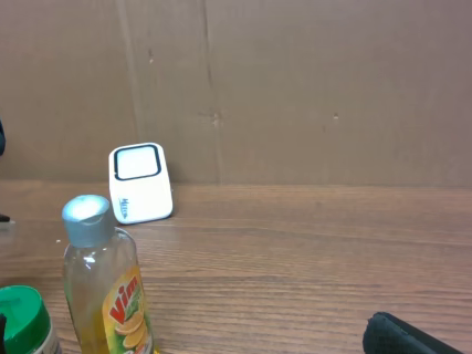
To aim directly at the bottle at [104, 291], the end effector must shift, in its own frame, down.
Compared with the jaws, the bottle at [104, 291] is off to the left.
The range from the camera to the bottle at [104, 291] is 23.9 cm.
